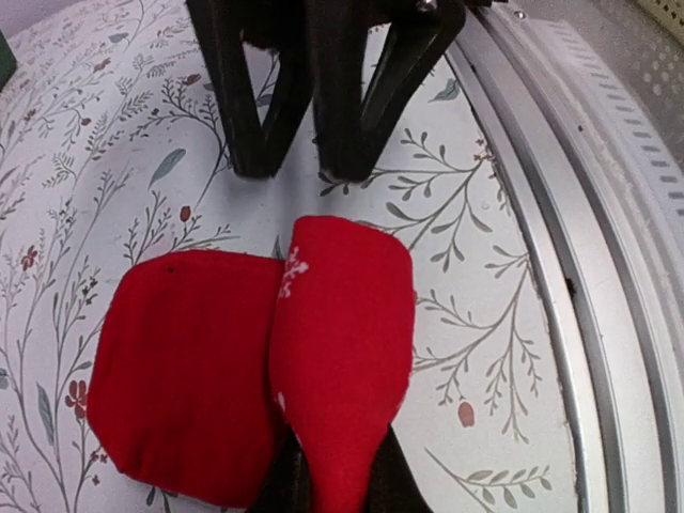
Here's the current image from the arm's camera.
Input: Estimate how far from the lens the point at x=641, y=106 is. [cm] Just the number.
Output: 17.0
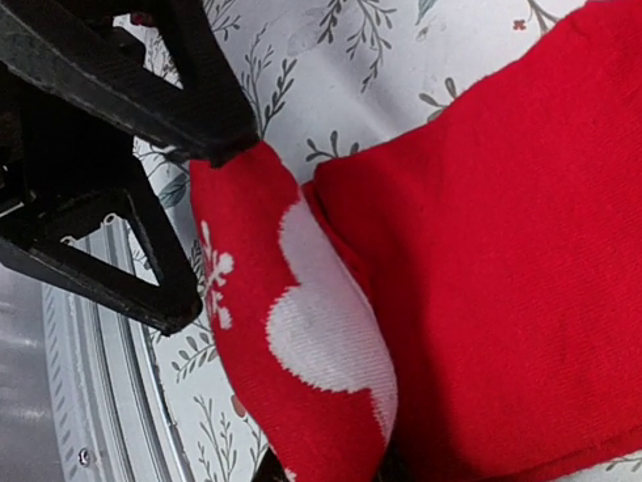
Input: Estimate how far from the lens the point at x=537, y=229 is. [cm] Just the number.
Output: 8.0
